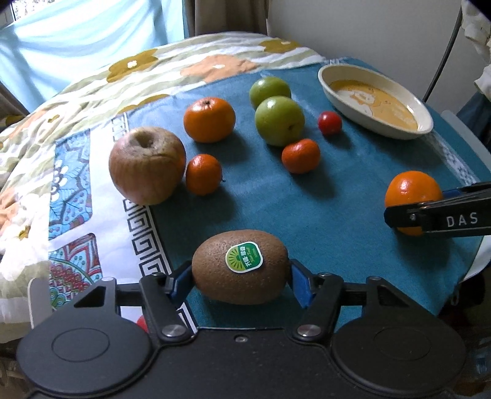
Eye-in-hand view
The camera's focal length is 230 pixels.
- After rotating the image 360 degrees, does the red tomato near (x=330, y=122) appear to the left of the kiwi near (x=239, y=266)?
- no
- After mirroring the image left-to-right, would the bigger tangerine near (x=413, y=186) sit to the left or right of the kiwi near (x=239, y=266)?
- left
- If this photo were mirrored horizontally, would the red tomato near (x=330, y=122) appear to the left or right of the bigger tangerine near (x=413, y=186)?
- right
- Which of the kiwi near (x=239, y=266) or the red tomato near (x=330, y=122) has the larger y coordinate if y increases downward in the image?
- the kiwi
